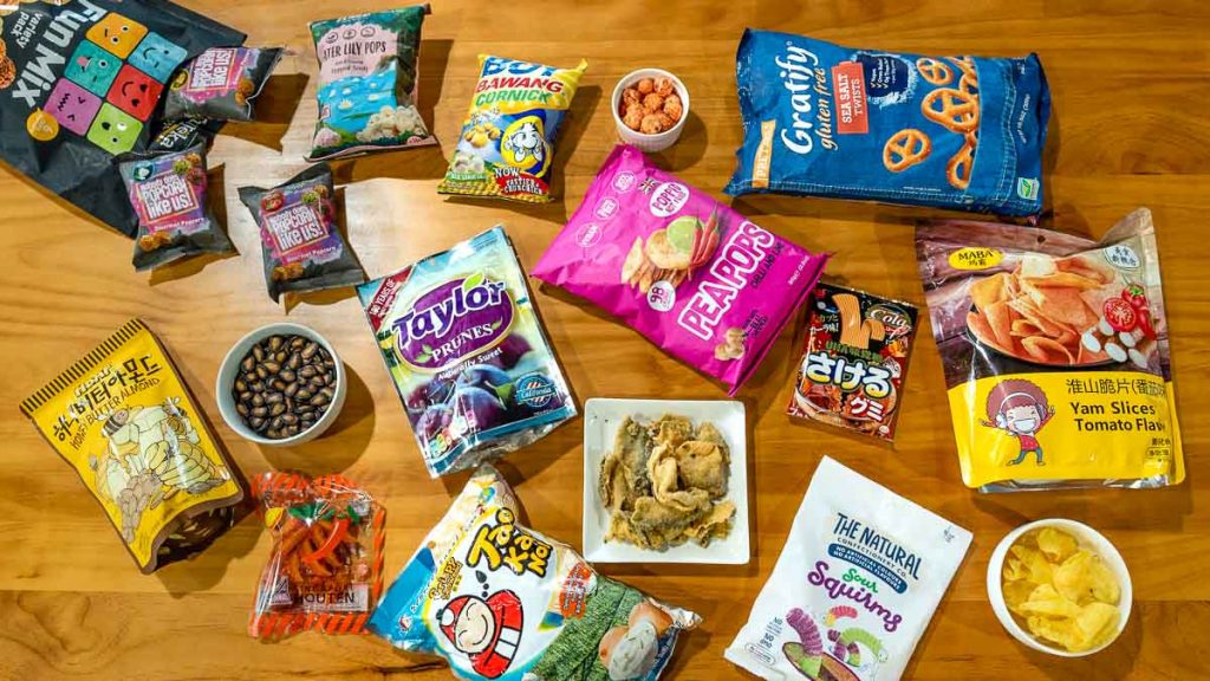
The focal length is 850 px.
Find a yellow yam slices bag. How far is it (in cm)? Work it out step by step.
Pixel: (1054, 354)
Edge pixels: (978, 224), (1131, 487)
Span in pixels = √((1131 - 978)² + (487 - 224)²) = 304 px
Actual span ≈ 26.7 cm
Depth = focal length × actual span / span in pixels = 850 × 26.7 / 304 = 74.7 cm
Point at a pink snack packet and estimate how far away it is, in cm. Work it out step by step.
Pixel: (681, 268)
Edge pixels: (576, 212), (787, 322)
Span in pixels = √((787 - 576)² + (322 - 212)²) = 238 px
Actual span ≈ 21.7 cm
Depth = focal length × actual span / span in pixels = 850 × 21.7 / 238 = 77.5 cm
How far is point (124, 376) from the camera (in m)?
0.781
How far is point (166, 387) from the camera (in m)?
0.783
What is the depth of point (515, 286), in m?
0.798
